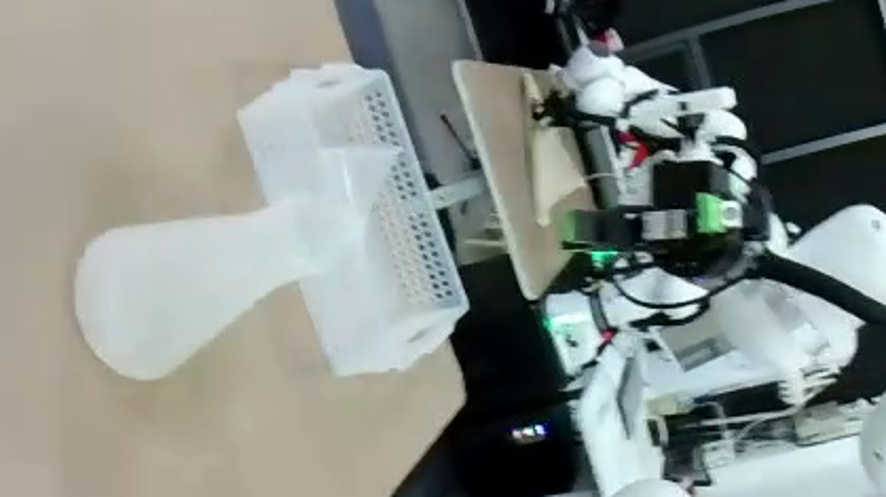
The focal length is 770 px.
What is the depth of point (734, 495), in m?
4.343
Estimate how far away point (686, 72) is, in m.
4.468
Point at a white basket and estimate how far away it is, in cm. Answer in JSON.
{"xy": [392, 303], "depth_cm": 83.9}
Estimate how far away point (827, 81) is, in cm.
431.7
